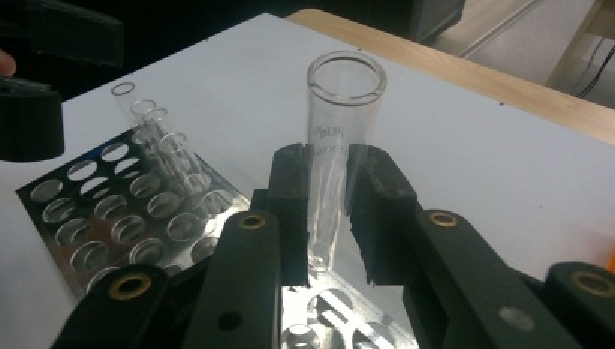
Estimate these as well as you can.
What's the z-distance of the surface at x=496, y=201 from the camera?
27.9 cm

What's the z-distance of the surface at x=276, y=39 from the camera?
48.8 cm

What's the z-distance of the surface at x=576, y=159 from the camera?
30.8 cm

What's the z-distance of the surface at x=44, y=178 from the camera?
21.4 cm

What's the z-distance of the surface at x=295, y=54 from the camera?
45.7 cm

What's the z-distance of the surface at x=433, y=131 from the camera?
34.1 cm

